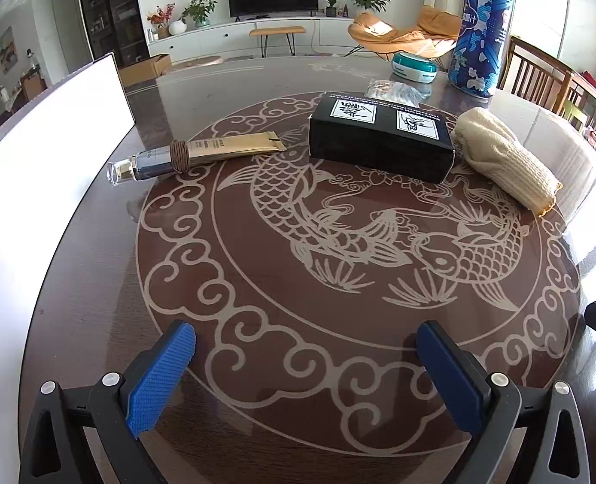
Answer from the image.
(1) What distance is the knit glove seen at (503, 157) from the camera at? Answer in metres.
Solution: 0.154 m
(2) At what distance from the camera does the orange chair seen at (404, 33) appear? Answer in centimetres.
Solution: 116.9 cm
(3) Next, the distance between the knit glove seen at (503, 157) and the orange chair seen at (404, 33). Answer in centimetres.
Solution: 168.0 cm
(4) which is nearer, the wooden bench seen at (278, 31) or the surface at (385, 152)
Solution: The surface at (385, 152)
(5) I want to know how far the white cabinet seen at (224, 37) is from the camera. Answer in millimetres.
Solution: 1973 mm
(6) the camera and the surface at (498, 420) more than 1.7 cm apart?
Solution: Yes
